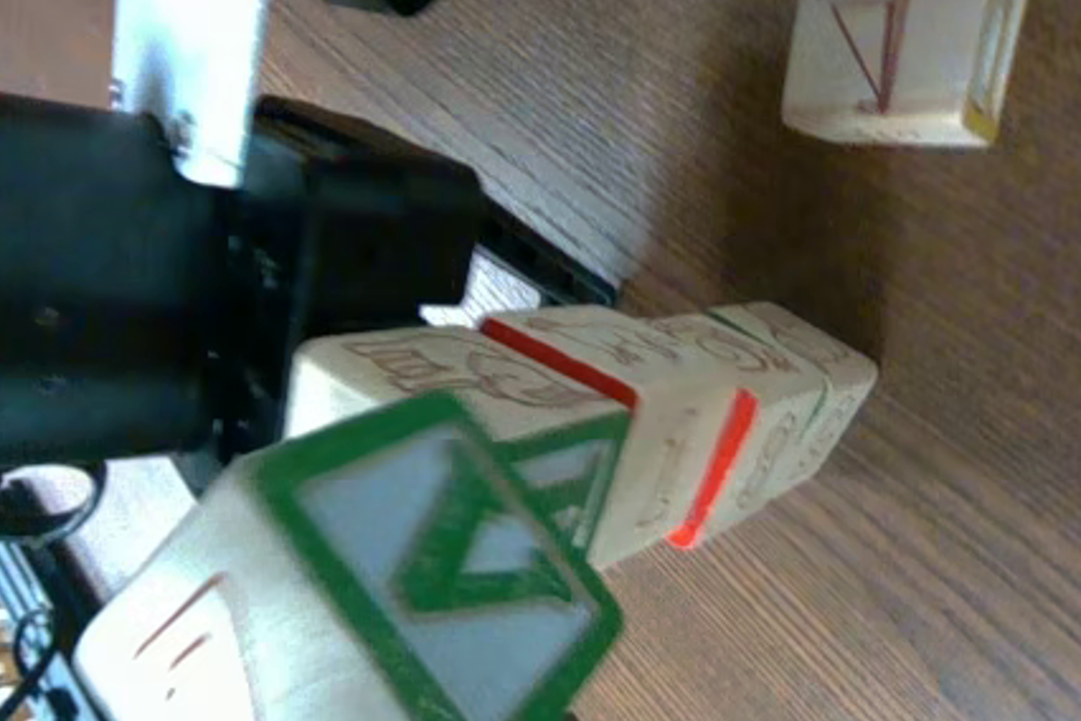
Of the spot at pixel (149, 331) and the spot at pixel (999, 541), the spot at pixel (149, 331) is higher.
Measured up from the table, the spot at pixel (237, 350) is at 4.3 inches.
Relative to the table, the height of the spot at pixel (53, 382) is 5.3 inches.
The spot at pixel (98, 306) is 5.0 inches above the table.
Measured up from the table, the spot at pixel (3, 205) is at 5.4 inches.
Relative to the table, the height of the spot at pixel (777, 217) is 0.0 inches.
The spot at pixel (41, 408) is 5.3 inches above the table.
